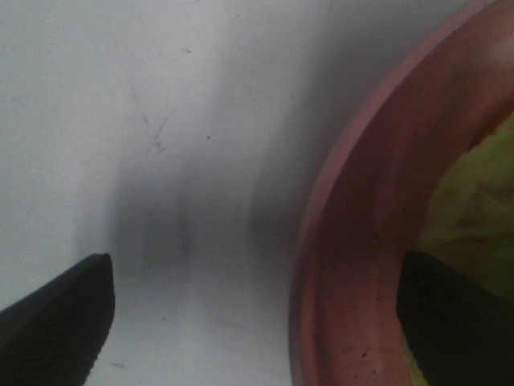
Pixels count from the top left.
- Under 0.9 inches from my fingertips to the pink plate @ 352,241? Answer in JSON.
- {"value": false}
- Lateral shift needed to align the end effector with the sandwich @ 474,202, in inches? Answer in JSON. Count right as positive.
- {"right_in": 2.5}
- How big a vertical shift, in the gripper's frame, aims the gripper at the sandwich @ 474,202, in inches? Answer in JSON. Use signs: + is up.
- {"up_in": 0.9}
